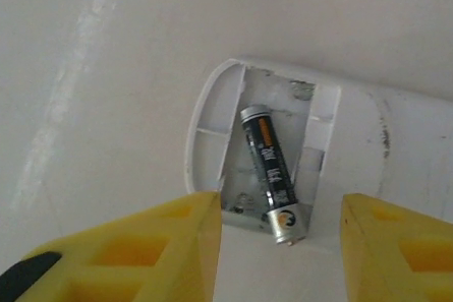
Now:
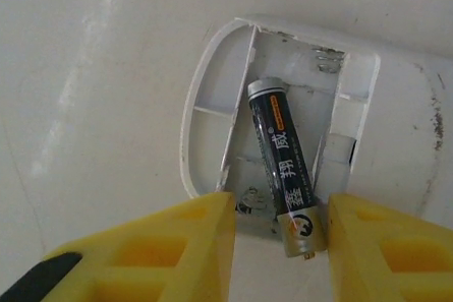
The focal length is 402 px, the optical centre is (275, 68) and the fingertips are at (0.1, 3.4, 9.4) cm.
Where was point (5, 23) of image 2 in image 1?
[37, 62]
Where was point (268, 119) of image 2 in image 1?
[258, 137]
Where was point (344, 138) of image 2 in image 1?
[315, 151]
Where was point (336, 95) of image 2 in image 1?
[308, 117]
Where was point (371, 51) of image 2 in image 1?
[334, 83]
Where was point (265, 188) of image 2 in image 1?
[254, 193]
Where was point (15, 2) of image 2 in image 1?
[46, 45]
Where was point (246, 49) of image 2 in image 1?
[238, 82]
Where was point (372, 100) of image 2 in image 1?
[335, 120]
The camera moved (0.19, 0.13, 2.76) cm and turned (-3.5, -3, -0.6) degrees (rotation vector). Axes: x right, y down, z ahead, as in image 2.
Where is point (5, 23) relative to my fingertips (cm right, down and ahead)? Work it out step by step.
In image 1: (37, 62)
Lens distortion: small
Without the rotation = (37, 62) rotated by (3.5, 3, 0.6) degrees = (64, 36)
Disparity in x = 64 - 5 = 59 px
Pixels from centre = 64 - 275 = -211 px
Depth = (focal length * move right - pixels from centre * move ahead) / disparity = (402 * 0.19 - (-211) * 2.76) / 59 = (76.38 - (-582.36)) / 59 = 658.74 / 59 = 11.2 cm
Right of the camera = (x - centre x) * depth / focal length = (5 - 275) * 11.2 / 402 = -7.5 cm
Down from the camera = (y - centre y) * depth / focal length = (23 - 68) * 11.2 / 402 = -1.3 cm
From the fingertips = (right, down, depth) - fingertips = (-7.5, -1.3, 11.2) - (0.1, 3.4, 9.4) = (-7.6, -4.7, 1.8) cm
Between the fingers? no
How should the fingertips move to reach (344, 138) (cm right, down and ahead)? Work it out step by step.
In image 1: (315, 151)
Lens distortion: small, but the shift is too small to rely on once the turn is undone
Depth ≈ 9.2 cm
Right of the camera = (x - centre x) * depth / focal length = (344 - 275) * 9.2 / 402 = 1.6 cm
Down from the camera = (y - centre y) * depth / focal length = (138 - 68) * 9.2 / 402 = 1.6 cm
From the fingertips = (right, down, depth) - fingertips = (1.6, 1.6, 9.2) - (0.1, 3.4, 9.4) = (1.5, -1.8, -0.2) cm
Between the fingers? maybe
